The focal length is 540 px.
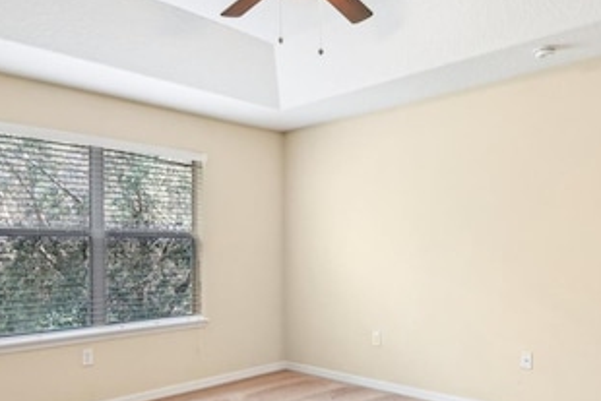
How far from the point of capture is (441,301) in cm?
426

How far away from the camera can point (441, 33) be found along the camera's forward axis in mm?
3577

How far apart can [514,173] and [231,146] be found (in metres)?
2.52

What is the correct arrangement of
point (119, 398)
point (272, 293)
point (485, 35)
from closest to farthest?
point (485, 35) < point (119, 398) < point (272, 293)

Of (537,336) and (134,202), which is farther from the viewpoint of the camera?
(134,202)

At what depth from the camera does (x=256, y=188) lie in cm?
535

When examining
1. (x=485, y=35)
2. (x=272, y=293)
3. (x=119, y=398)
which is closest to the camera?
(x=485, y=35)

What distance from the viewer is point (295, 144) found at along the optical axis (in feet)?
18.1

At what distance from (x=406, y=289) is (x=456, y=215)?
0.75m

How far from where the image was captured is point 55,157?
4035mm

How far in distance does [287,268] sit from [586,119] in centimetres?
298

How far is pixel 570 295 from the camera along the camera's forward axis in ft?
11.8

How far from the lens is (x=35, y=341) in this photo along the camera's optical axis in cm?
371

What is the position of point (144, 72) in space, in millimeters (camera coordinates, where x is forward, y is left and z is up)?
(3811, 1056, 846)

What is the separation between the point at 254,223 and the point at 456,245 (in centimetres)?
198

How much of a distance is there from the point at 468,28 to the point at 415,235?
65.8 inches

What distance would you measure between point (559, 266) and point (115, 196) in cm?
333

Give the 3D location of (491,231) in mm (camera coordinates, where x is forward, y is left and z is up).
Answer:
(4014, -1411, -243)

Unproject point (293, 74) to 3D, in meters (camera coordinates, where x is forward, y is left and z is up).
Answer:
(4.45, 0.05, 0.97)

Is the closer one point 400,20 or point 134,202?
point 400,20

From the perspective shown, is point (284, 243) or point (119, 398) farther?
point (284, 243)

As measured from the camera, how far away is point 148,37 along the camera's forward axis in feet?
12.2

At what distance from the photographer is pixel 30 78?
391 centimetres
